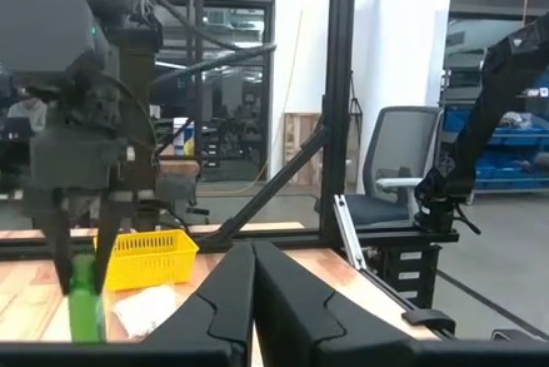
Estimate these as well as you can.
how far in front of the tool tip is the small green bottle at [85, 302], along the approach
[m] 0.174 meters
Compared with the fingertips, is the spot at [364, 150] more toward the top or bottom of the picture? top
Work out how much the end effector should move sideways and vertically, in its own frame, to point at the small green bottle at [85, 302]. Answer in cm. 11.6 centimeters to the left, then 14.1 centimeters down
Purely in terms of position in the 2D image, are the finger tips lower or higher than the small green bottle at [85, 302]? higher
